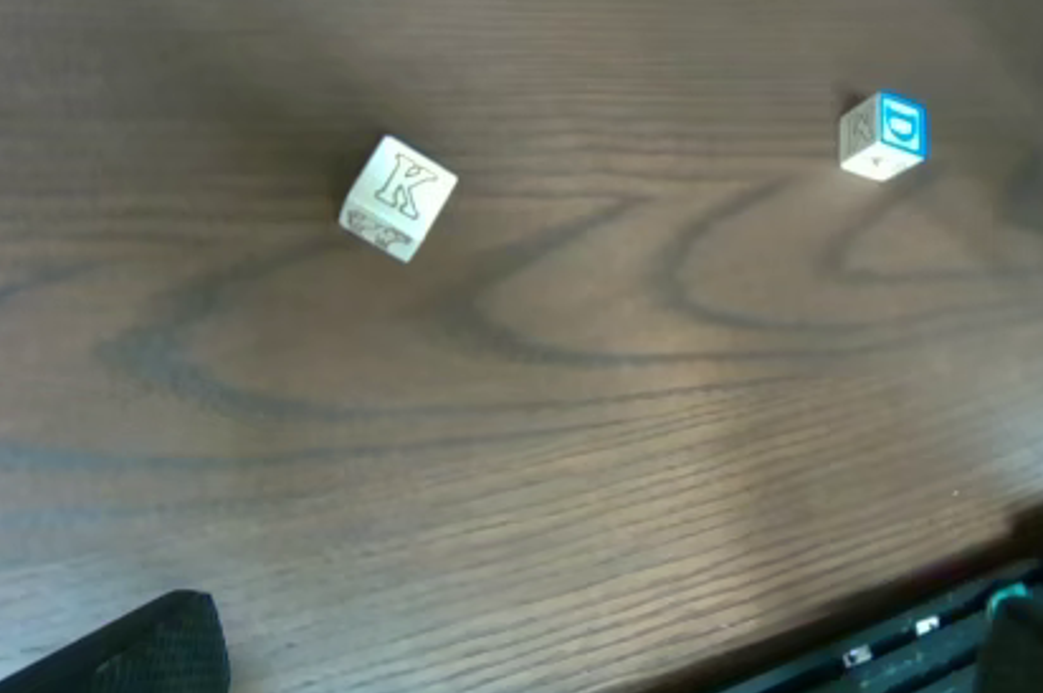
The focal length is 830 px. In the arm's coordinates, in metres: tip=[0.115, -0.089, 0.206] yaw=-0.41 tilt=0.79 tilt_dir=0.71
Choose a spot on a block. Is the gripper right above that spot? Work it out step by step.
Block: pixel (398, 196)
Spot straight below the gripper: (339, 573)
Gap right in the image ≈ 0.006 m
Gap up in the image ≈ 0.132 m
Image right, in the arm's axes = (cos(yaw), sin(yaw)) = (cos(-0.41), sin(-0.41)) = (0.917, -0.399)
Image up, in the arm's axes = (-sin(yaw), cos(yaw)) = (0.399, 0.917)
Move = gap right * image right + gap up * image up = 0.006 * (0.917, -0.399) + 0.132 * (0.399, 0.917) = (0.058, 0.119) m
Target = tip + move = (0.115, -0.089) + (0.058, 0.119) = (0.173, 0.030) m
Length of the move = sqrt(0.058^2 + 0.119^2) = 0.132 m
Lined up (within 0.02 m)? 0.132 >= 0.02, so no
